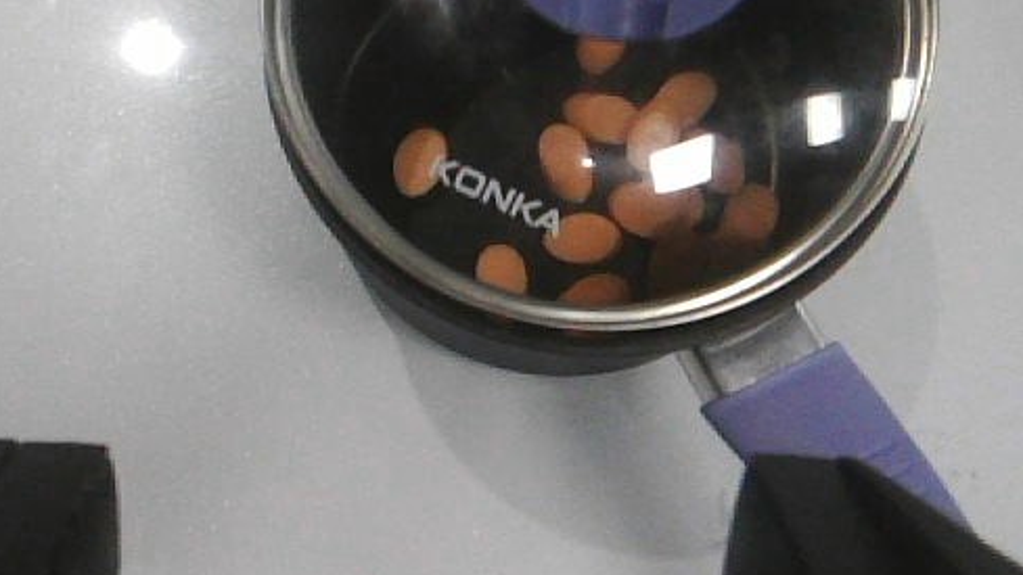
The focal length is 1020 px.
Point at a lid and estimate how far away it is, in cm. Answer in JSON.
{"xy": [570, 180], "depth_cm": 33.2}
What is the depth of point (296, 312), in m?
0.343
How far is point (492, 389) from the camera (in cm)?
33.7
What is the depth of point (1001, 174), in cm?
35.0
